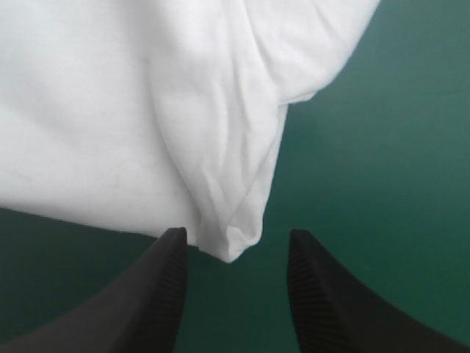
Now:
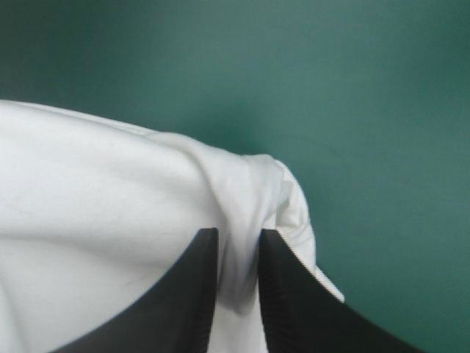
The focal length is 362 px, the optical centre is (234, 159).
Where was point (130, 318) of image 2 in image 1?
on the gripper
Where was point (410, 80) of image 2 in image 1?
out of view
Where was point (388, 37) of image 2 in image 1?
out of view
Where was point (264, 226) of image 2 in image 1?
moved
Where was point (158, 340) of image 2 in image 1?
on the gripper
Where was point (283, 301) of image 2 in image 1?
on the gripper
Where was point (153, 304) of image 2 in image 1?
on the gripper
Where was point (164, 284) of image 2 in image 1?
on the gripper
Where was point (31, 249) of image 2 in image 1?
out of view
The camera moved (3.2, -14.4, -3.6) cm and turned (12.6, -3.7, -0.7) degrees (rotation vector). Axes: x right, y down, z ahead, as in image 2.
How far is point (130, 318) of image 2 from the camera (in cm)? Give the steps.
Same point in image 1: it moves with the camera, so can't triangulate
Depth: about 7.0 cm
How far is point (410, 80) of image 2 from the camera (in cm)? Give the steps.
Same point in image 1: out of view, so can't triangulate
Depth: about 16.1 cm
